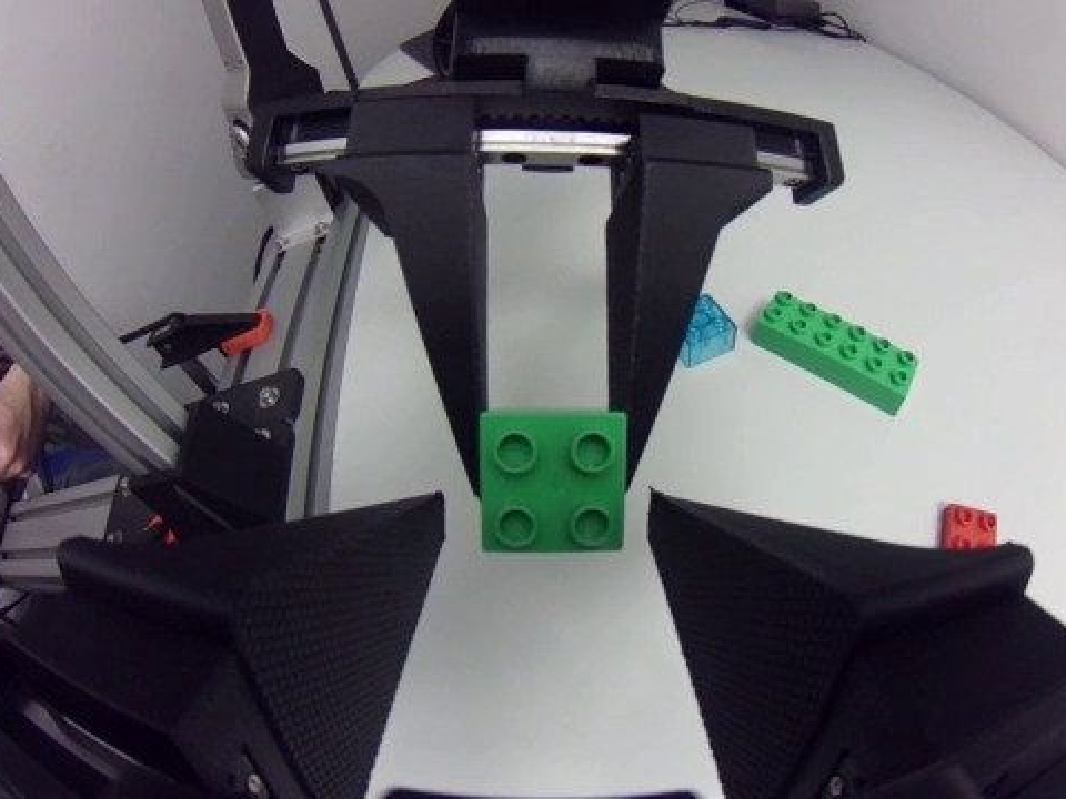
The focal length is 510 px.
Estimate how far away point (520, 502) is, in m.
0.103
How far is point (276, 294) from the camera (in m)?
0.331
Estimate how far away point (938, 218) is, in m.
0.325
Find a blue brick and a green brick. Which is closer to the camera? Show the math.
Blue brick: at (709, 342), depth ≈ 26.4 cm
Green brick: at (551, 451), depth ≈ 10.4 cm
Compare the depths: 10.4 < 26.4
Answer: green brick
